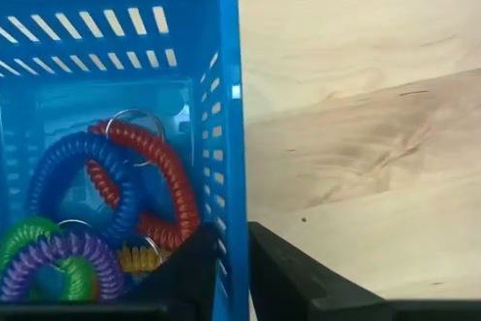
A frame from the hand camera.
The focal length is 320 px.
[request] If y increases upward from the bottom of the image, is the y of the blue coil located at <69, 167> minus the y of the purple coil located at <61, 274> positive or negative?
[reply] Positive
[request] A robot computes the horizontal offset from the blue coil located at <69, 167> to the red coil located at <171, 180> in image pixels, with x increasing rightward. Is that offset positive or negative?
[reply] Positive
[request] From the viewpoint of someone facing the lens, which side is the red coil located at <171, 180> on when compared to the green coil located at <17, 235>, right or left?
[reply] Left
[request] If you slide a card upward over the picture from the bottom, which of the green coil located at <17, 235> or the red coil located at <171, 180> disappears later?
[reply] The red coil
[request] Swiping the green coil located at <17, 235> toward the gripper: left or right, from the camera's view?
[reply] Right
